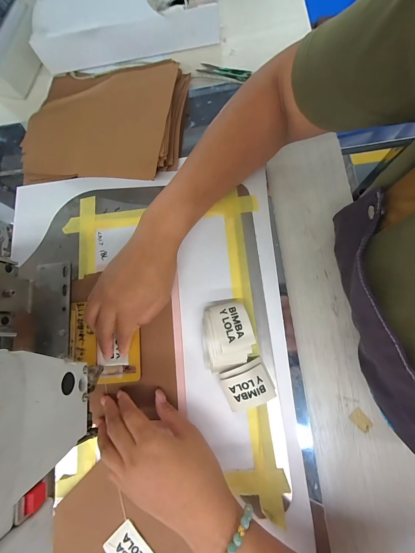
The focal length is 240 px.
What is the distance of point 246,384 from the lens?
0.908ft

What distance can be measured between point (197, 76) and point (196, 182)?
27.3 centimetres

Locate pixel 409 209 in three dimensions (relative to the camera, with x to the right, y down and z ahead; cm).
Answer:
(15.4, -5.1, 18.3)

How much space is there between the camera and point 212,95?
0.375 metres

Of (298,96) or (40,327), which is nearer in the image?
(298,96)

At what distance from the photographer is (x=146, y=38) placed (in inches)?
15.38

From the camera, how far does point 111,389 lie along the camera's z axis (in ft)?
0.999

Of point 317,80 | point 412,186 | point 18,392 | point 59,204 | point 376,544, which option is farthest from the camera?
point 59,204

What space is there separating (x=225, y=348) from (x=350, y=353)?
157 mm

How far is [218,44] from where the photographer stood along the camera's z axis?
1.327 ft

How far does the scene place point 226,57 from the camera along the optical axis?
0.403m

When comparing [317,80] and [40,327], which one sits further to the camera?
[40,327]

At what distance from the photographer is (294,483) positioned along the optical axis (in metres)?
0.264

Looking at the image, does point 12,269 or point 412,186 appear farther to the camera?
point 12,269

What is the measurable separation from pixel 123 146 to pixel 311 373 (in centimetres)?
40.3

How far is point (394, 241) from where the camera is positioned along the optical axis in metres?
0.198

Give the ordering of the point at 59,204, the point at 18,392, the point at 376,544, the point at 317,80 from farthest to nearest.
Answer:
1. the point at 59,204
2. the point at 376,544
3. the point at 317,80
4. the point at 18,392

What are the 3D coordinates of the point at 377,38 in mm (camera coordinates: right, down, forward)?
(125, -175, 176)

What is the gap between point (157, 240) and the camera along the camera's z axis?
26.0 centimetres

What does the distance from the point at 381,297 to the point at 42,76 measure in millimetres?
627

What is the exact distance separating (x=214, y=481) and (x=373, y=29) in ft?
1.293

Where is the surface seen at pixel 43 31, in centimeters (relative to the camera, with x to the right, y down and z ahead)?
(-26.2, -39.3, 38.4)

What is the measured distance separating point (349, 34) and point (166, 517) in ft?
1.429
